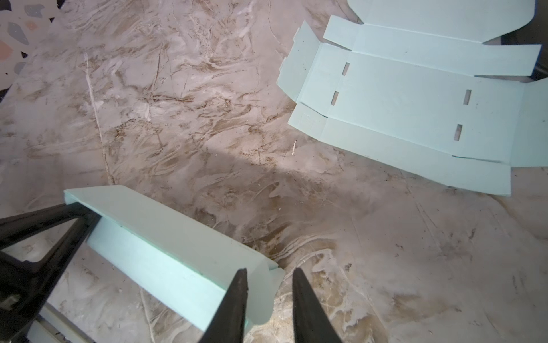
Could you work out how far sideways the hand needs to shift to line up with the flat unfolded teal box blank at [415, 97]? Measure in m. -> right by 0.185 metres
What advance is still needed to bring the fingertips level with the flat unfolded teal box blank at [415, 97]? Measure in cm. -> 18.7 centimetres
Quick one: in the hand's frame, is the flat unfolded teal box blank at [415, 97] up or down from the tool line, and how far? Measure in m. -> up by 0.054 metres
